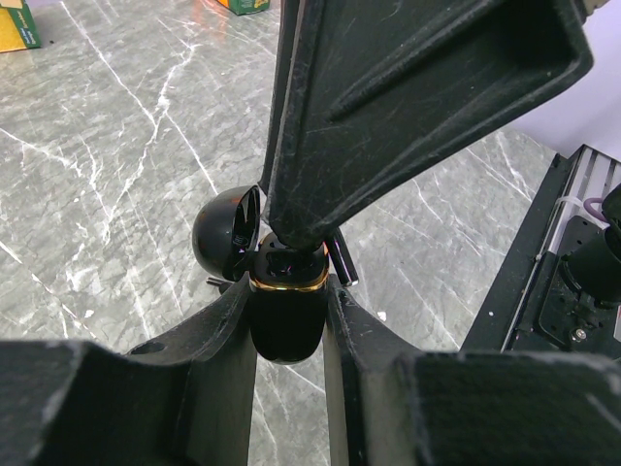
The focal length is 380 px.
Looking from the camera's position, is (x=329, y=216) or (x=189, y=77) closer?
(x=329, y=216)

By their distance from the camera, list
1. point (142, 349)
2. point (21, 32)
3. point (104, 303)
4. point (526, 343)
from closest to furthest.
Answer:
point (142, 349), point (104, 303), point (526, 343), point (21, 32)

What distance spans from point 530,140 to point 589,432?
0.655 meters

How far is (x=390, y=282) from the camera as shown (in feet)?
1.208

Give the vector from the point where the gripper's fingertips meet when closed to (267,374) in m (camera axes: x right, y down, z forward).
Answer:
(-0.027, 0.090, 0.145)

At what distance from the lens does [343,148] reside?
3.59 inches

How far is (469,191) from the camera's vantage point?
18.64 inches

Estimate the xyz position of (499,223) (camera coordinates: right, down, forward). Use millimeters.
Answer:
(226, -14, 450)

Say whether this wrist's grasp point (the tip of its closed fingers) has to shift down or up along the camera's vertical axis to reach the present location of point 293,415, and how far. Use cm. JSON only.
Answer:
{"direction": "down", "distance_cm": 11.5}

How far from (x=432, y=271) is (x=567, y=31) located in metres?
0.329

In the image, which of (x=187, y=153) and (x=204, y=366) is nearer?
(x=204, y=366)

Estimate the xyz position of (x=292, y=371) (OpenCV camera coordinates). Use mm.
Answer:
(-13, 107, 300)

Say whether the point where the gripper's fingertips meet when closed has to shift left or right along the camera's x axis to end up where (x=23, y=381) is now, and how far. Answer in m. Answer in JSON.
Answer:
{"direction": "left", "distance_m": 0.018}

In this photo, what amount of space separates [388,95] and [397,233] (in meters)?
0.331

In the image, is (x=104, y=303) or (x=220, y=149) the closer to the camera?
(x=104, y=303)

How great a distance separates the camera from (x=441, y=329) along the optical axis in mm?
349

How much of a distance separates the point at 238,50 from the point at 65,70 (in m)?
0.232

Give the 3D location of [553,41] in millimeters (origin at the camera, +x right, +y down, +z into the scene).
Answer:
(51, -41, 79)

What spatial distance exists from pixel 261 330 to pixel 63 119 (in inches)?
16.65

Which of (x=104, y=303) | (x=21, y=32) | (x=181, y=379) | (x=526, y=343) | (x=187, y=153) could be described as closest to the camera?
(x=181, y=379)

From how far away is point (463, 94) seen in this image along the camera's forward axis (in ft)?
0.292

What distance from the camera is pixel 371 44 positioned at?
83 millimetres

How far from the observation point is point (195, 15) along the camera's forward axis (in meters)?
0.607

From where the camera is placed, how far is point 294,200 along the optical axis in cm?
9.4

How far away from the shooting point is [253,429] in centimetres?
27.0

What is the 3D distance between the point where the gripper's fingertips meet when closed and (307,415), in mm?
177
